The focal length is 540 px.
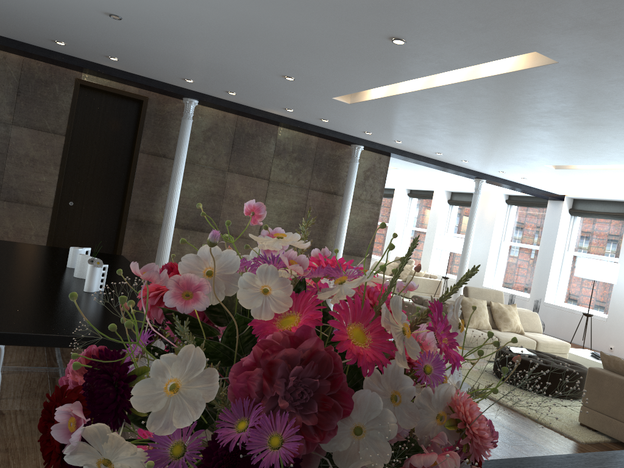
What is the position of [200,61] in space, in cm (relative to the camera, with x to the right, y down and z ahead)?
(-125, -192, 604)

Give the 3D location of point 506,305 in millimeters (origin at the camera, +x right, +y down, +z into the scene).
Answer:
(2958, 1091, 8237)

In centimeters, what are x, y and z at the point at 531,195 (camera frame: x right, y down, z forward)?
(475, -84, 1171)

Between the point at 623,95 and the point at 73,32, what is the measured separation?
543cm

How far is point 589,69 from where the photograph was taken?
4132mm

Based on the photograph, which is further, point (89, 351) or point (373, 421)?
point (89, 351)

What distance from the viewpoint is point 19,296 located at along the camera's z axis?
3.14 metres

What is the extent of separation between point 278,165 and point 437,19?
17.7 ft

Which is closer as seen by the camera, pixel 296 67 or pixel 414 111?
pixel 296 67

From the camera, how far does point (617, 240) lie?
10873 mm

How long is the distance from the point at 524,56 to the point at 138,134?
545cm

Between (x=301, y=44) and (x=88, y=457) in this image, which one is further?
(x=301, y=44)

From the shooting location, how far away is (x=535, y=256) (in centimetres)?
1247

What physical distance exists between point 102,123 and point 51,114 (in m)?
0.72

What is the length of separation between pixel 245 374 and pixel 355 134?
8.58 metres

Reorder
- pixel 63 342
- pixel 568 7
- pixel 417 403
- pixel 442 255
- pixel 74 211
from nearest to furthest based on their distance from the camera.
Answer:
pixel 417 403 → pixel 63 342 → pixel 568 7 → pixel 74 211 → pixel 442 255

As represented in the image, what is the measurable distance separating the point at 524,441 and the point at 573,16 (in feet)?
10.7

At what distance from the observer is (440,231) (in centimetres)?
1512

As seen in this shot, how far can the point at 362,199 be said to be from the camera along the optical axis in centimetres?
974

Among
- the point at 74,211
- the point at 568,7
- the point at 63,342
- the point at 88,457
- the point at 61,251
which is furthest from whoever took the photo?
the point at 74,211

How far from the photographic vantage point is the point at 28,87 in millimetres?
7117

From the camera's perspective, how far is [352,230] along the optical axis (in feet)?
31.9

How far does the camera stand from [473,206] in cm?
1068
